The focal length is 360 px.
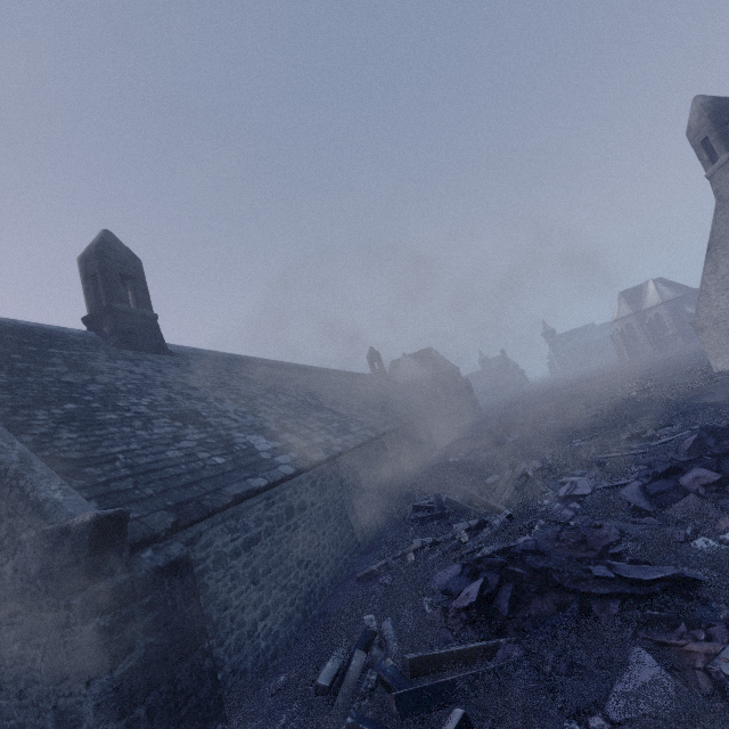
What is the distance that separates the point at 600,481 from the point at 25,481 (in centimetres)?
1113

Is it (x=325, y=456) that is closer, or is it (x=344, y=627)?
(x=344, y=627)

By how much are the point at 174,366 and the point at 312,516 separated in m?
7.28

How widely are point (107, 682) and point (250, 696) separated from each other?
2609 mm

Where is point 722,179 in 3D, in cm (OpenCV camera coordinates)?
(1660, -858, 1689)

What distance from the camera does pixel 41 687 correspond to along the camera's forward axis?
12.8 ft

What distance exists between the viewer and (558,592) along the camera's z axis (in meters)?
4.75

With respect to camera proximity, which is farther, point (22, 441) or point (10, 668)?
point (22, 441)

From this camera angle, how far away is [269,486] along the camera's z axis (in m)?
7.26

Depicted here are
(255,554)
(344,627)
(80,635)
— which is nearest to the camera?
(80,635)

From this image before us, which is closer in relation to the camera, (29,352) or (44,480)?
(44,480)

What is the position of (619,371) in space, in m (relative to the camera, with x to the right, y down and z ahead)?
(33.63, 0.98, 48.16)

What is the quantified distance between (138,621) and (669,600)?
20.1 ft

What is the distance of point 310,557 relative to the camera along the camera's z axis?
7.99 metres

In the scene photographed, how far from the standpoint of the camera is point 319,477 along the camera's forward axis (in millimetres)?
9609

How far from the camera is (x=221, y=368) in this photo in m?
15.1

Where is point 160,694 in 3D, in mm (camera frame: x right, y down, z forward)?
(-2214, 3571, 3947)

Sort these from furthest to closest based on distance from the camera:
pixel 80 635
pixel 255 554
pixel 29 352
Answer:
pixel 29 352, pixel 255 554, pixel 80 635

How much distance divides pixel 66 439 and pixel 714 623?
886cm

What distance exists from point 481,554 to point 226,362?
44.8ft

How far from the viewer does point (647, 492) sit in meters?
7.14

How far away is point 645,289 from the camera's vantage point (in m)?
62.8

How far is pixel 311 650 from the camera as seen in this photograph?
5.46 meters
